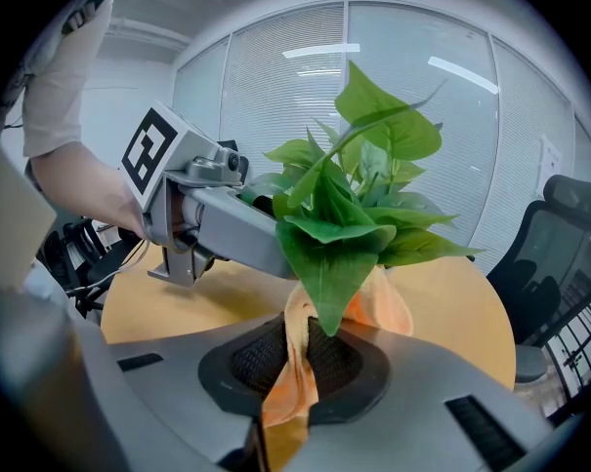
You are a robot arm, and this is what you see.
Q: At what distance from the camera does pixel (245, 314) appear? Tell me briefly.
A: Pixel (245, 314) sits about 172 millimetres away.
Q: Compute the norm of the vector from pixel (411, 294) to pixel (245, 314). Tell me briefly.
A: Somewhere around 278 millimetres.
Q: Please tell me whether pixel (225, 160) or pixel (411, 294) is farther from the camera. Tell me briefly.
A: Pixel (411, 294) lies farther out.
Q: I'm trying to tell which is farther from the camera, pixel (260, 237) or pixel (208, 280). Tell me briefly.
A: I think pixel (208, 280).
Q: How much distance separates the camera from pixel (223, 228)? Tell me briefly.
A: Around 93 millimetres.
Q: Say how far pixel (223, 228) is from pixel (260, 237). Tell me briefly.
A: Looks like 27 millimetres.
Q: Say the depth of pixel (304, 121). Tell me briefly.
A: The camera is 868 millimetres from pixel (304, 121).
